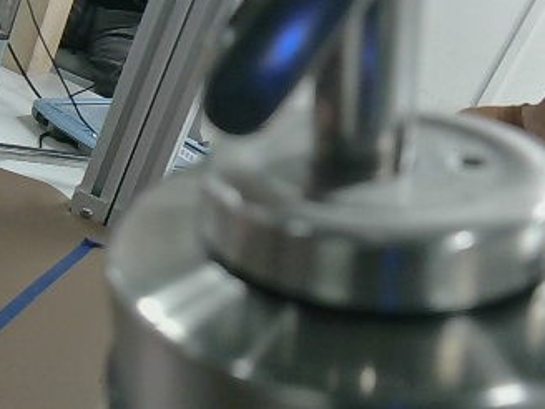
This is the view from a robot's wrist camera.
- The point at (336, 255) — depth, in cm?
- 18.6 cm
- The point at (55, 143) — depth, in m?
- 1.057 m
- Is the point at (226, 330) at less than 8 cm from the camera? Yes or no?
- no
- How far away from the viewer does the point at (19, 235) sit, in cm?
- 57.7 cm
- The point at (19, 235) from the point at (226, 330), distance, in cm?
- 42.9 cm
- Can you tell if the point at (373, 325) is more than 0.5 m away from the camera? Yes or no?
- no
